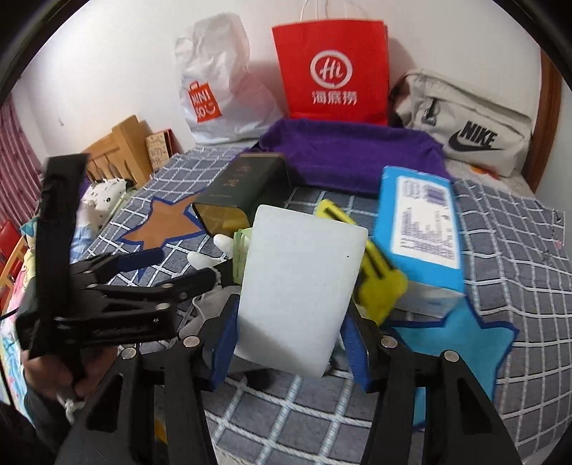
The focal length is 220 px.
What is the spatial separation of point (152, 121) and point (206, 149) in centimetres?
52.5

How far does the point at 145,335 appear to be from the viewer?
0.10 m

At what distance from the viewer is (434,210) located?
0.602 ft

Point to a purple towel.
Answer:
[350,157]

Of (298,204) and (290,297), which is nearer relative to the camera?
(290,297)

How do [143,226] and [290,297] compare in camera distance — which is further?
[143,226]

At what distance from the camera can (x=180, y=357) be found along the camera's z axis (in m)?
0.06

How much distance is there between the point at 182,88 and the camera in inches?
15.14

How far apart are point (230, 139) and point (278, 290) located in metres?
0.49

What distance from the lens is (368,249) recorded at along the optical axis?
143 mm

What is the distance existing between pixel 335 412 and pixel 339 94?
50.7 cm

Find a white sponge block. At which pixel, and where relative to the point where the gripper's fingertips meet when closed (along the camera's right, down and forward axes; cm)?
(300, 293), offset (0.4, -1.4, -3.1)

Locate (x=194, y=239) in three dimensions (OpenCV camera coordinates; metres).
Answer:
(-0.134, -0.006, 0.286)

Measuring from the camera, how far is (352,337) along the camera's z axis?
0.09 meters

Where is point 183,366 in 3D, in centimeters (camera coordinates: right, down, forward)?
(-3.7, 4.2, 6.1)

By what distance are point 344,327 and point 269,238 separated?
57 mm

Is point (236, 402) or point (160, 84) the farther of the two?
point (160, 84)

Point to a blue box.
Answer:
(422, 229)

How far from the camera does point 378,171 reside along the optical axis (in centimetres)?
32.8

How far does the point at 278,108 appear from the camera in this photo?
45.6 centimetres

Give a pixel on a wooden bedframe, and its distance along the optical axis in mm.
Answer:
(118, 150), 754 mm

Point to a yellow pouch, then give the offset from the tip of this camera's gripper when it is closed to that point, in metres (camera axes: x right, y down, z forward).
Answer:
[375,286], offset (0.055, -0.008, 0.006)
